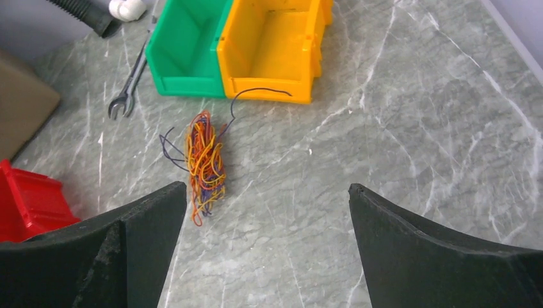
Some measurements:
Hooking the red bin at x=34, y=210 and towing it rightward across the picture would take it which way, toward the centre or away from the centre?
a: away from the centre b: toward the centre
b: toward the centre
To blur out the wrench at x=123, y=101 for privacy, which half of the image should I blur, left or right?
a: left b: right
a: left
